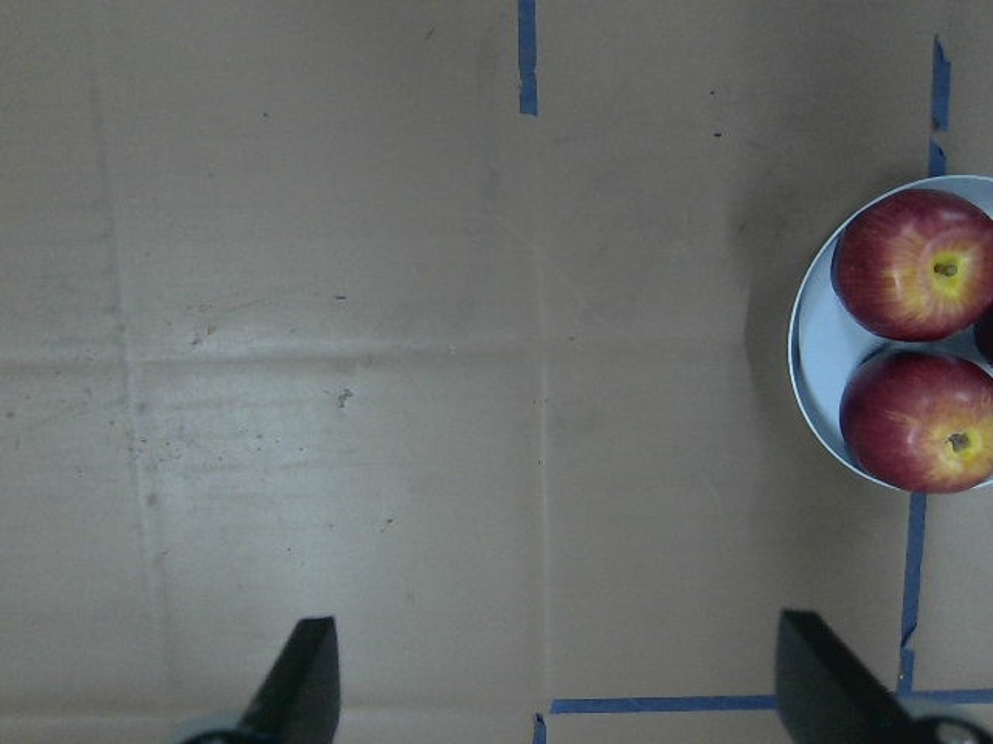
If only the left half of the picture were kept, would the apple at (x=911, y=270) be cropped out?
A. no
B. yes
B
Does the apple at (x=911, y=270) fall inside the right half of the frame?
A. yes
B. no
A
